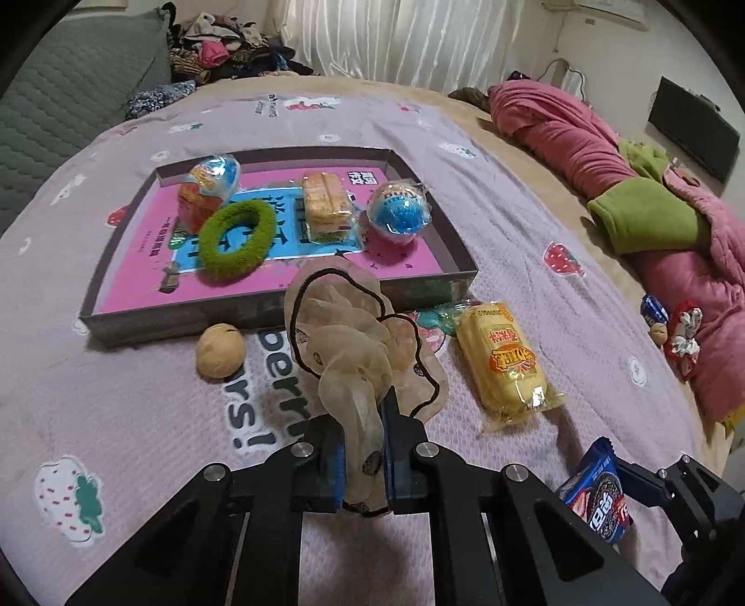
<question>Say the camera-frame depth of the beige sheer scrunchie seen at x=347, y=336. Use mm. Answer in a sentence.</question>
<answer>Measured from the camera, the beige sheer scrunchie seen at x=347, y=336 is 104mm away.</answer>
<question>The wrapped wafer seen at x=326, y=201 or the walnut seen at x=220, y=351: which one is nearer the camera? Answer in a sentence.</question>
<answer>The wrapped wafer seen at x=326, y=201 and the walnut seen at x=220, y=351 differ in depth, and the closer of them is the walnut.</answer>
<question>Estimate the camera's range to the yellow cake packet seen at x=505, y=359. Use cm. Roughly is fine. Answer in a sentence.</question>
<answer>The z-distance from the camera to the yellow cake packet seen at x=505, y=359 is 16cm.</answer>
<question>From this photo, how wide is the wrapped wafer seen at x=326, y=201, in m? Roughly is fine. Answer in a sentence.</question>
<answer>For the wrapped wafer seen at x=326, y=201, the width is 0.04m.</answer>
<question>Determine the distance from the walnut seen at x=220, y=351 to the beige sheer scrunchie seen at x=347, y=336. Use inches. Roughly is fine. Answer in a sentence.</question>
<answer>The walnut seen at x=220, y=351 and the beige sheer scrunchie seen at x=347, y=336 are 4in apart.</answer>
